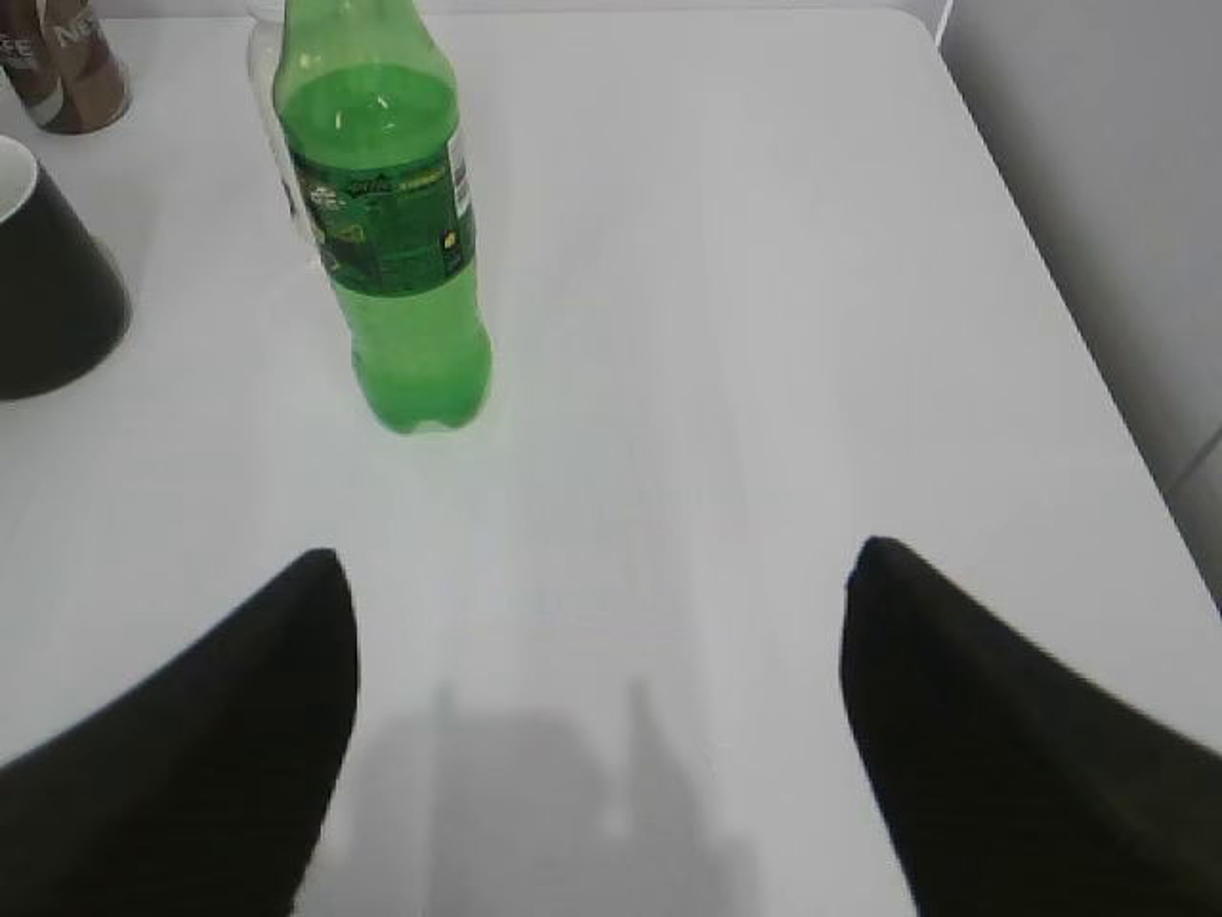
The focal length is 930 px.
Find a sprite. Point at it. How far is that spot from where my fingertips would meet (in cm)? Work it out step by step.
Where the fingertips would meet: pixel (606, 620), depth ≈ 12.1 cm
Sprite: pixel (386, 230), depth ≈ 30.2 cm
Ahead = object depth − fingertip depth = 30.2 − 12.1 = 18.1 cm
Right of the fingertips ≈ -7.2 cm
Down from the fingertips ≈ -8.8 cm
Total distance = √(ahead² + right² + down²) = √(18.1² + (-7.2)² + (-8.8)²) = 21.4 cm
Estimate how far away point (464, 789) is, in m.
0.323
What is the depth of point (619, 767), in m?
0.327
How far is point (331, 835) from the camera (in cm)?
31.5
